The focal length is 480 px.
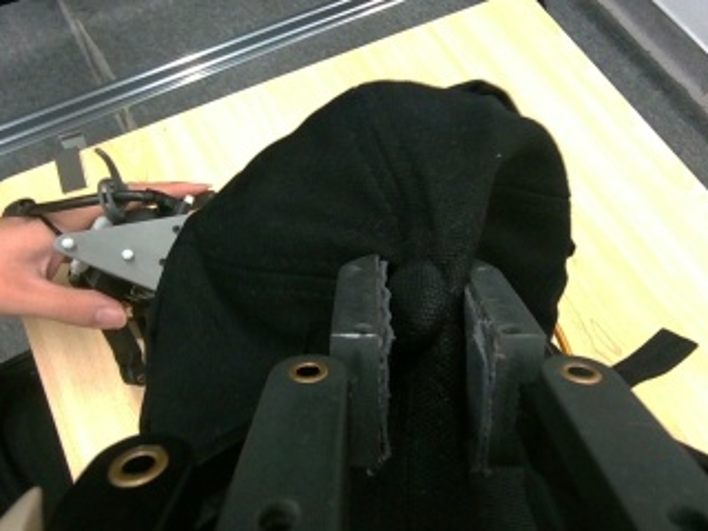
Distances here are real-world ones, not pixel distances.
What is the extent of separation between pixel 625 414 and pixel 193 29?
151.0cm

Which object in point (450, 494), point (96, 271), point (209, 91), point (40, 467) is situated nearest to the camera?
point (450, 494)

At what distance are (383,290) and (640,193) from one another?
451mm

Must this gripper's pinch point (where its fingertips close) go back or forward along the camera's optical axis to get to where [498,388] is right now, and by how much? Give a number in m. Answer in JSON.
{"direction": "back", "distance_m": 0.034}

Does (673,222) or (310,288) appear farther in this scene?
(673,222)

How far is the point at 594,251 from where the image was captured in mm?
424

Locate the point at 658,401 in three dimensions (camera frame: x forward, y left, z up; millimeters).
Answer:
(375, -245, -110)

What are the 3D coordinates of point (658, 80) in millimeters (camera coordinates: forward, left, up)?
(1282, -839, 509)

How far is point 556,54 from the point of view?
0.513m

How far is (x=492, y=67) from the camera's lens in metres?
0.503

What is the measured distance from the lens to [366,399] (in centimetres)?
8.0

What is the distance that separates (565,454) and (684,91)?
5.173 ft

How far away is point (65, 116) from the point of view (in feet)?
3.941

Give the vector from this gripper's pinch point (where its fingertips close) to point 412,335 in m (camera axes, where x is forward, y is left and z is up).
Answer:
(-0.019, 0.002, -0.007)

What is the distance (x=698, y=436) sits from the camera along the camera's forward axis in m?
0.366

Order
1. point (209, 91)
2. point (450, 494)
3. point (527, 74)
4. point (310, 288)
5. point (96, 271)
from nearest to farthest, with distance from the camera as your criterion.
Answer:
point (450, 494) → point (310, 288) → point (96, 271) → point (527, 74) → point (209, 91)

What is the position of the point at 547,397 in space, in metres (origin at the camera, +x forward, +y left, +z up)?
(0.067, -0.028, -0.019)

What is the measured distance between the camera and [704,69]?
4.127 feet

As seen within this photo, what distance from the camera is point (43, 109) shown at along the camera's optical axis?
120.9cm

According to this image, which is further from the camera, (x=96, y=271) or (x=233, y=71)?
(x=233, y=71)

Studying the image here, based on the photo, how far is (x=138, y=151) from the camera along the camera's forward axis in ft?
1.479

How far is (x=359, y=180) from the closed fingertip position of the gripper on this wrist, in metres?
0.036

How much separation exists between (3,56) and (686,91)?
1812 millimetres

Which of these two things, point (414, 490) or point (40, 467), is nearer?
point (414, 490)

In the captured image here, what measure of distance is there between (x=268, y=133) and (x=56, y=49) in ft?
3.818

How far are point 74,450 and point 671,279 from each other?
1.654 feet

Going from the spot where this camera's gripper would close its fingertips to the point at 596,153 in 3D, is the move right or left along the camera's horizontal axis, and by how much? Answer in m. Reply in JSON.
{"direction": "right", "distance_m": 0.227}
